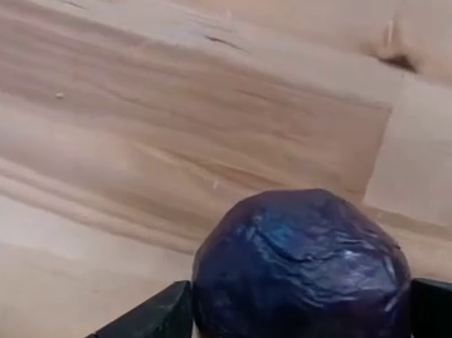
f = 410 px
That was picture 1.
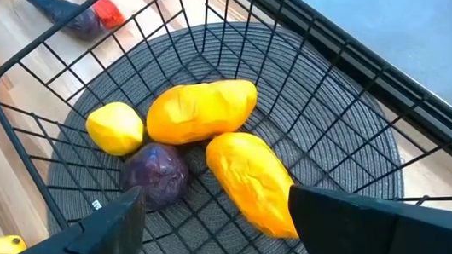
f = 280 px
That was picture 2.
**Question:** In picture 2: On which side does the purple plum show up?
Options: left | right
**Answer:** left

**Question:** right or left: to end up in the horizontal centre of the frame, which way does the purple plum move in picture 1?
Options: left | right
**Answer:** left

